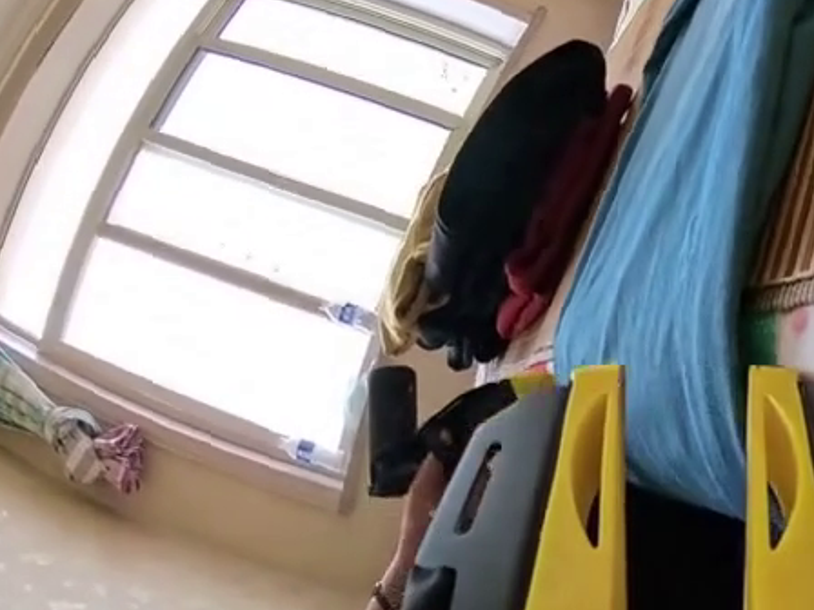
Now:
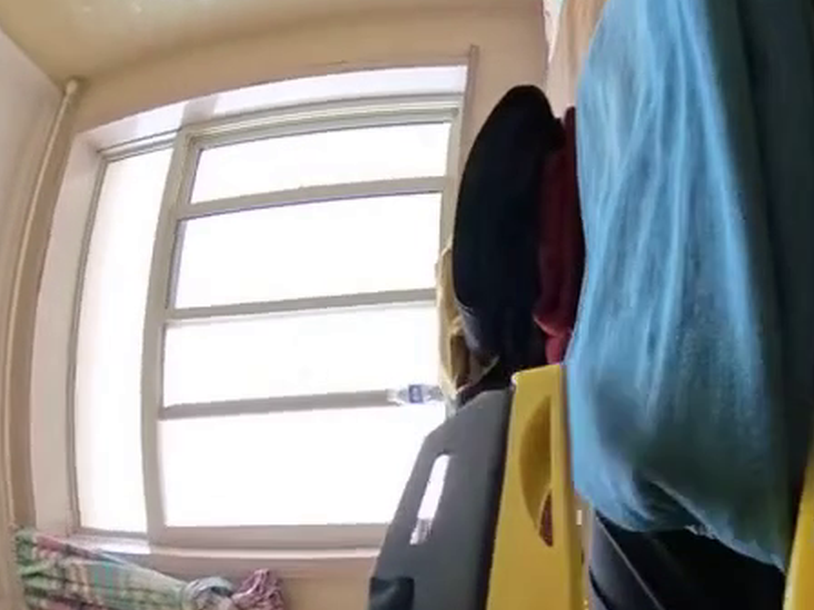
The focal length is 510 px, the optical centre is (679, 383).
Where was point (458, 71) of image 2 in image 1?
[518, 25]
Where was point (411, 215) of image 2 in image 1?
[414, 139]
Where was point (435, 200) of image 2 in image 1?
[443, 134]
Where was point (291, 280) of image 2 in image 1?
[276, 152]
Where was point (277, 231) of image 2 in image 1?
[283, 100]
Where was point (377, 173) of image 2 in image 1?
[400, 86]
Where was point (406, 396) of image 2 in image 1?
[337, 313]
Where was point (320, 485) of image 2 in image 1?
[220, 365]
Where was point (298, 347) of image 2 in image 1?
[255, 219]
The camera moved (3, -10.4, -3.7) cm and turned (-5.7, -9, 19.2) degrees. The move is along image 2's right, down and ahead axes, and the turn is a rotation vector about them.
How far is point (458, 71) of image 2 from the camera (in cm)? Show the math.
Same point in image 1: (518, 25)
Lens distortion: too large to triangulate
Estimated depth ≈ 166.9 cm
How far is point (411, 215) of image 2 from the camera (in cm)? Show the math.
Same point in image 1: (414, 139)
Lens distortion: too large to triangulate
Estimated depth ≈ 182.7 cm
